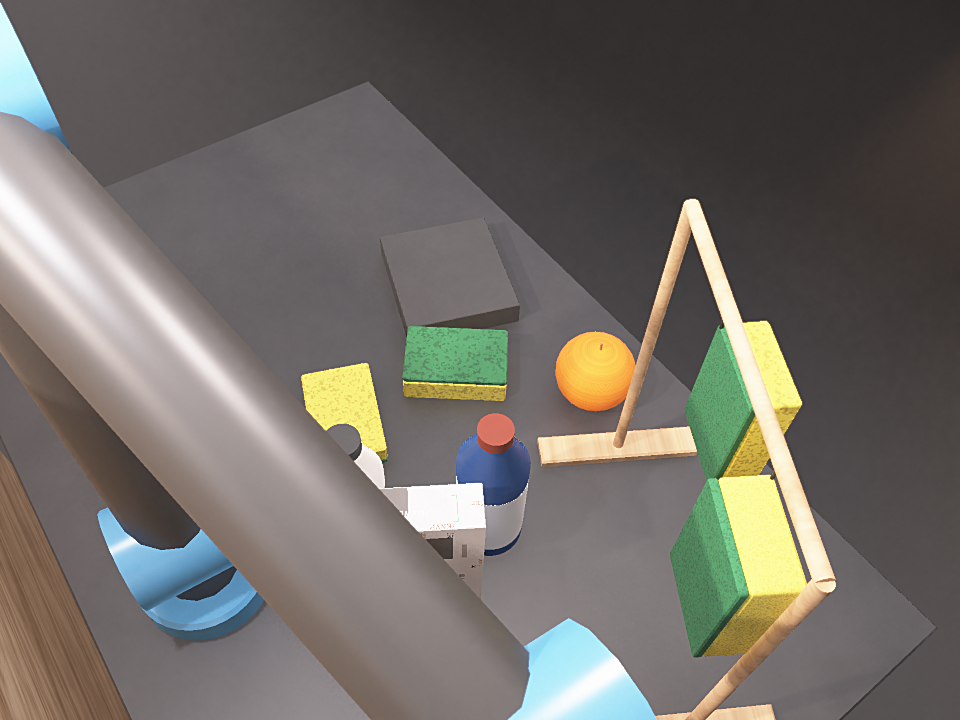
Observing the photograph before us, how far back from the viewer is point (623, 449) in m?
0.851

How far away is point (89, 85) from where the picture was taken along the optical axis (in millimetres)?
2415

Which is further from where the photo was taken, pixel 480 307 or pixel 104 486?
pixel 480 307

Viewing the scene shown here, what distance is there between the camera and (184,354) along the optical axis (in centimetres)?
35.3

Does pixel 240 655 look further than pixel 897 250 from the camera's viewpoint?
No

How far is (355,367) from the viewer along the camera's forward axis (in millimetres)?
884

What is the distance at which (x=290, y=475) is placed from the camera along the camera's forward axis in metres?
0.347

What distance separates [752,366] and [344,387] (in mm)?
476

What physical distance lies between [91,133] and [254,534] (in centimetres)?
228.1

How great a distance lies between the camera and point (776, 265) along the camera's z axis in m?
2.064

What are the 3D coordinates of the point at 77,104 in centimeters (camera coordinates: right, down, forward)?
(-113.0, -71.7, 236.3)

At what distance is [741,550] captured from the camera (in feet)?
1.505

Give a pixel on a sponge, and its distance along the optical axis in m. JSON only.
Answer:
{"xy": [732, 407], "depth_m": 0.538}

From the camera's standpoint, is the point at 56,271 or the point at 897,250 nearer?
the point at 56,271

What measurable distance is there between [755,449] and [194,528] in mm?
418

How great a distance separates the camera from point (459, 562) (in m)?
0.682

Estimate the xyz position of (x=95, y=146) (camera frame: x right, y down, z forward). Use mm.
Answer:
(-1033, -574, 2261)

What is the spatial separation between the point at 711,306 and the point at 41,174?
1777 millimetres
